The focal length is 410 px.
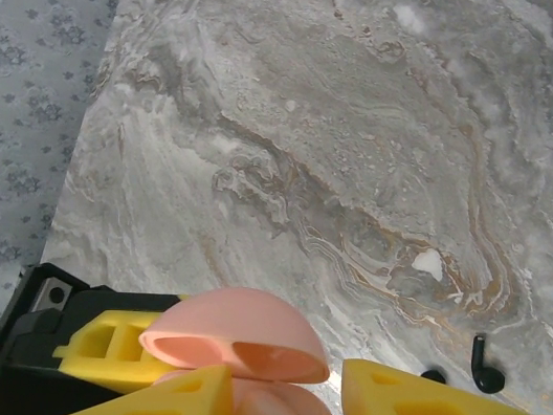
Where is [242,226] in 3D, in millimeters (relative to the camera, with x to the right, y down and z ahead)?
(-31, 18, 378)

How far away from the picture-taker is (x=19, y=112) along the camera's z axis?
1.921 ft

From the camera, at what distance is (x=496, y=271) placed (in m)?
0.245

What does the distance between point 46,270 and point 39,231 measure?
590 mm

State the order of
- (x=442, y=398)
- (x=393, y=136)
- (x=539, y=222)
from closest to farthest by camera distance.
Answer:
(x=442, y=398)
(x=539, y=222)
(x=393, y=136)

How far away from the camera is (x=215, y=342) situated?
0.092 meters

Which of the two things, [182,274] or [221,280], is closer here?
[221,280]

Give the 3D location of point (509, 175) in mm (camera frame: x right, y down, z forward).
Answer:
(143, -20, 249)

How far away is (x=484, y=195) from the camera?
0.256m

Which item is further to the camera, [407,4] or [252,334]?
[407,4]

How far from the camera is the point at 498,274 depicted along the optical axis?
24.5cm

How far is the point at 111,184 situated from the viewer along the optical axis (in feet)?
1.725

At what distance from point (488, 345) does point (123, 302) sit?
0.717 ft

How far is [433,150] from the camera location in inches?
11.04

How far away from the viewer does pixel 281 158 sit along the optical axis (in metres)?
0.361

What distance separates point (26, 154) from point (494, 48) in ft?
2.027

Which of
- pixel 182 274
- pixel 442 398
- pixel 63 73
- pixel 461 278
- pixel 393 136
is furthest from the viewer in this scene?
pixel 63 73

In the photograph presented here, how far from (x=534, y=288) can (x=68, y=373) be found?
241mm

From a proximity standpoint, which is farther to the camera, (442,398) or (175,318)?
(175,318)

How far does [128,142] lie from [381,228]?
0.354m

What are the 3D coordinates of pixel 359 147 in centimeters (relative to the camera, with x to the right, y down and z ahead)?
(6.4, -4.6, 31.6)

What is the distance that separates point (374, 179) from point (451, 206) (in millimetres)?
60

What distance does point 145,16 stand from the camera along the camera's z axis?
526 millimetres
